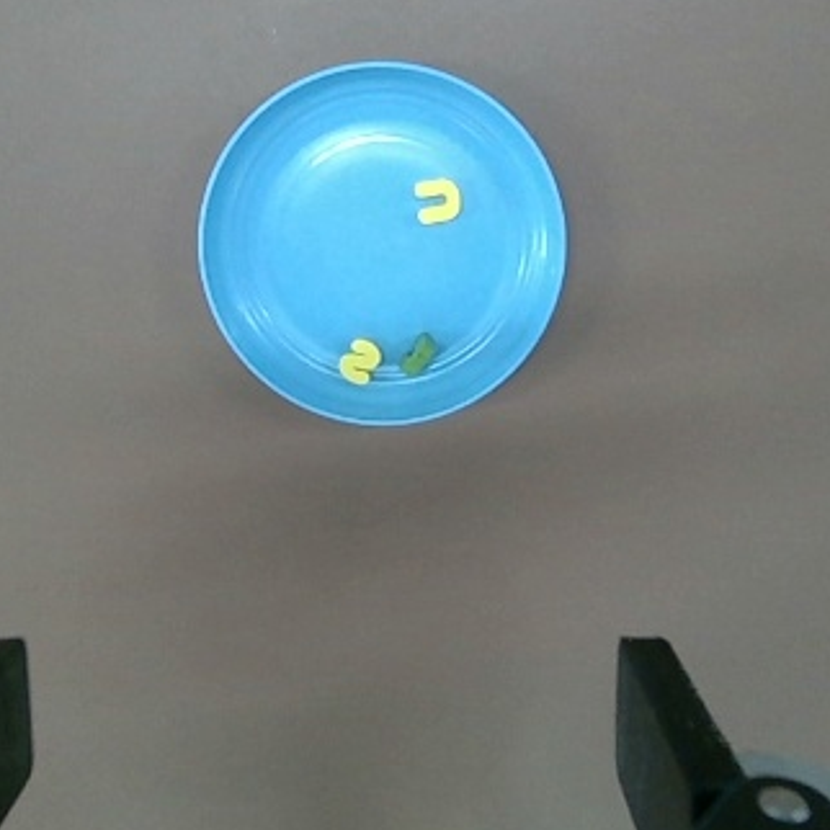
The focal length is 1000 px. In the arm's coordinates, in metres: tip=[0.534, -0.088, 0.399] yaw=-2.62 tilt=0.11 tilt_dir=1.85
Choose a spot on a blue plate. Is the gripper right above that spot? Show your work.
Blue plate: pixel (385, 207)
Going straight down, the gripper lands at: (389, 257)
Error right in the image ≈ -0.002 m
Error up in the image ≈ 0.027 m
Image right, in the arm's axes = (cos(yaw), sin(yaw)) = (cos(-2.62), sin(-2.62)) = (-0.867, -0.498)
Image up, in the arm's axes = (-sin(yaw), cos(yaw)) = (0.498, -0.867)
Move = error right × image right + error up × image up = -0.002 × (-0.867, -0.498) + 0.027 × (0.498, -0.867) = (0.015, -0.022) m
Target = tip + move = (0.534, -0.088) + (0.015, -0.022) = (0.549, -0.110) m
Length of the move = √(0.015² + (-0.022)²) = 0.027 m
Lined up (within 0.02 m)? 0.027 ≥ 0.02, so no
